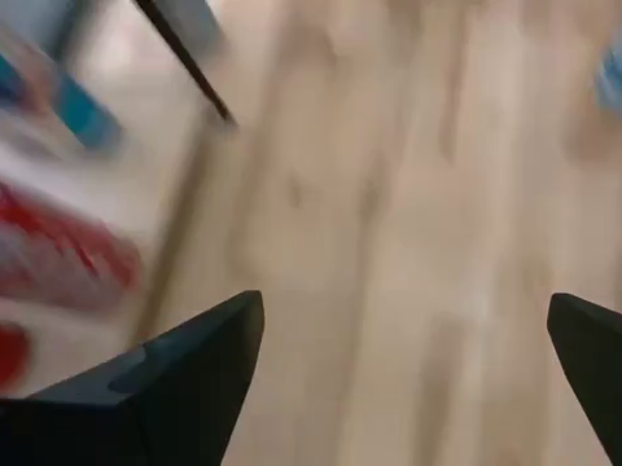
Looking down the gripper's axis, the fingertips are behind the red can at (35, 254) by 10.1 cm.
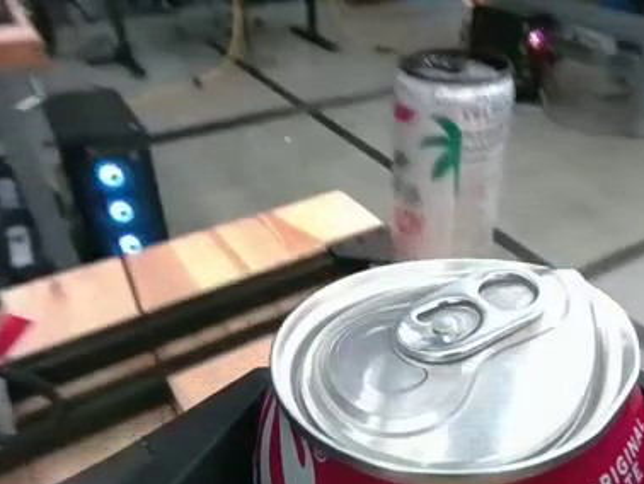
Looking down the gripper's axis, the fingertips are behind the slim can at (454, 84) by 17.3 cm.
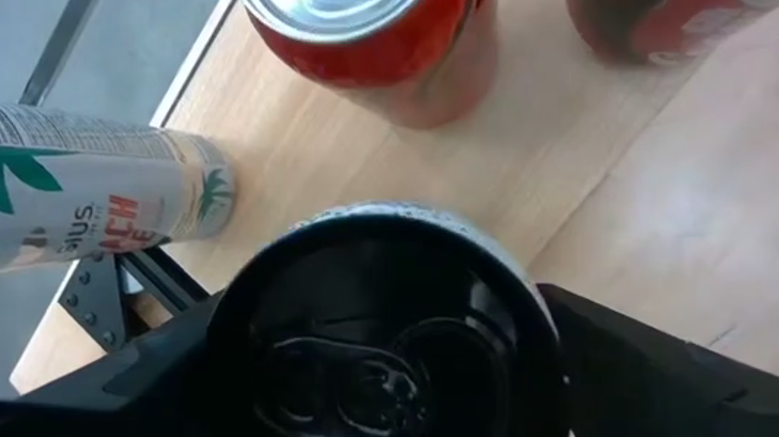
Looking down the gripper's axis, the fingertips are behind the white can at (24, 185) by 3.4 cm.
